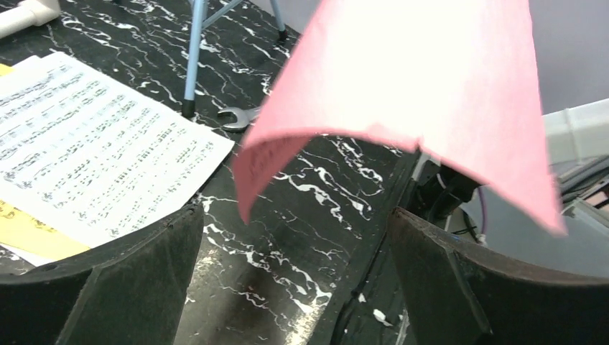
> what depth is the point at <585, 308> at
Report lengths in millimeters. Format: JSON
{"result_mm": 49}
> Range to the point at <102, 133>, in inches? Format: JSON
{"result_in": 15.6}
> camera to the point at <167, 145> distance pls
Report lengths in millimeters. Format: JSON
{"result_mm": 413}
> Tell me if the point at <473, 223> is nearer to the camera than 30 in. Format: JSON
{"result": true}
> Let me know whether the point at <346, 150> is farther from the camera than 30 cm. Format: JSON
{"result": true}
